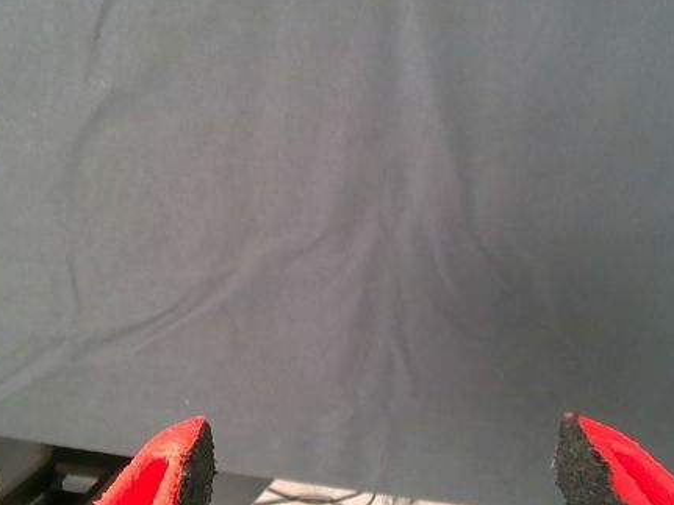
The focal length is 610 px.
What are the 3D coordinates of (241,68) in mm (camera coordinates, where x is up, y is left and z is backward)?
(79, 41, -263)

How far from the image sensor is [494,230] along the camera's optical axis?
0.928ft

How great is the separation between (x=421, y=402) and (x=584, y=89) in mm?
166

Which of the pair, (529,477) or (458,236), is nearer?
(458,236)

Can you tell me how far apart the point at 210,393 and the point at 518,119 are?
7.82 inches

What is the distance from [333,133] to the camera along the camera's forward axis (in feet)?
0.889

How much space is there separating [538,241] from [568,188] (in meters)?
0.027

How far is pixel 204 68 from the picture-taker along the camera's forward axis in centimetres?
26.3

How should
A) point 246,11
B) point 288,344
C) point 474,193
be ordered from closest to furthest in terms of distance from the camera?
point 246,11 → point 474,193 → point 288,344

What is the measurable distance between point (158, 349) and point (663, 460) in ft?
0.893

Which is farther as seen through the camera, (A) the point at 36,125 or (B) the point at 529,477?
(B) the point at 529,477

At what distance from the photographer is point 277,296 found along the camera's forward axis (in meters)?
0.292

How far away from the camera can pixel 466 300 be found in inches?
11.53

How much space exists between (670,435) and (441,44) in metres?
0.232

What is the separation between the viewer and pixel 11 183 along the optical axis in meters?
0.277

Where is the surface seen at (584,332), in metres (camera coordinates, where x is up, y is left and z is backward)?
(-0.040, -0.122, -0.296)

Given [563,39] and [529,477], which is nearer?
[563,39]

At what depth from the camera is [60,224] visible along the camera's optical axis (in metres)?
0.282

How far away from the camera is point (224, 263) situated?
11.33 inches

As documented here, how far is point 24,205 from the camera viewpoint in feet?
0.917

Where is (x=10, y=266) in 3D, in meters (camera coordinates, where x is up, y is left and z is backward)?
(-0.007, 0.157, -0.288)

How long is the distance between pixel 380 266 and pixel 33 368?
184mm

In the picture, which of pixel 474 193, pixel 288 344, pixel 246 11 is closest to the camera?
pixel 246 11
